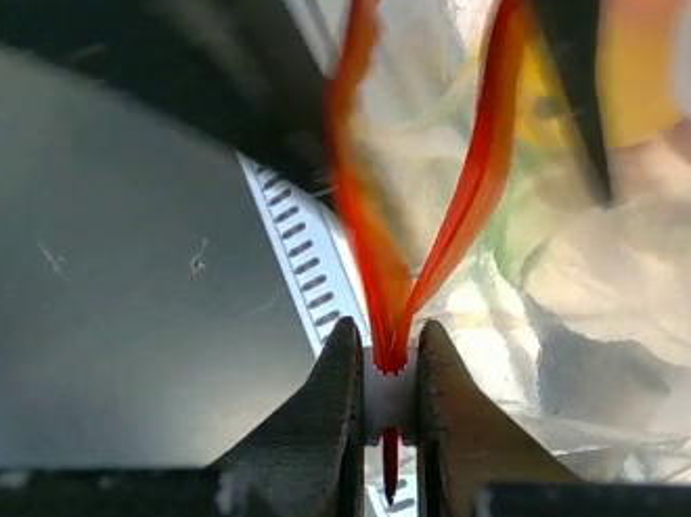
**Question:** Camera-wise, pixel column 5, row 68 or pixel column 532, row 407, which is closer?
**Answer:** pixel column 532, row 407

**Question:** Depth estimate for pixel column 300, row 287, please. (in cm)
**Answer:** 48 cm

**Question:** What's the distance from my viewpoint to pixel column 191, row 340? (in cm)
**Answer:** 53 cm

